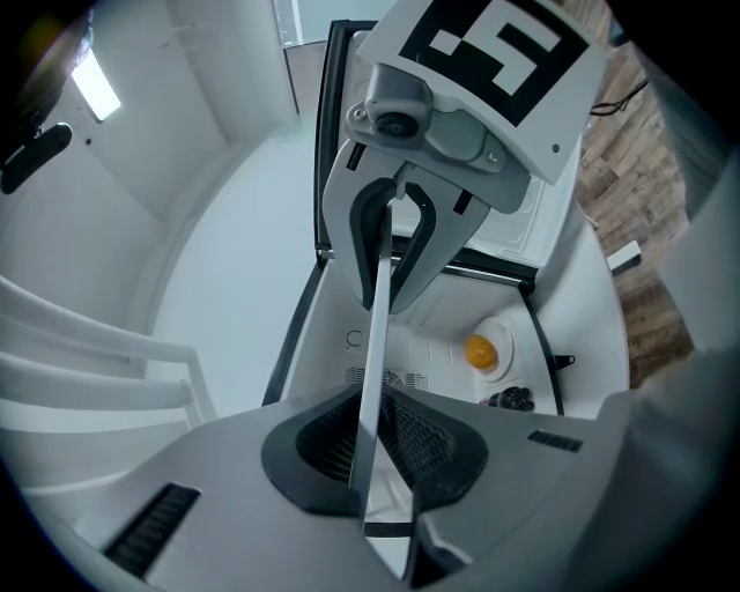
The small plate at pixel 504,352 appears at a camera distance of 315 mm.
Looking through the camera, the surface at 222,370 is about 678 mm away.
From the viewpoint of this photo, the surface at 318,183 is 245 mm away.
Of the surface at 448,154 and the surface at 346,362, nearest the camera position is the surface at 448,154.
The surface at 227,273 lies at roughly 843 mm from the camera.
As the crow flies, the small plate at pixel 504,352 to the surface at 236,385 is 1031 mm.
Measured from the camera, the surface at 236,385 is 659 mm away.
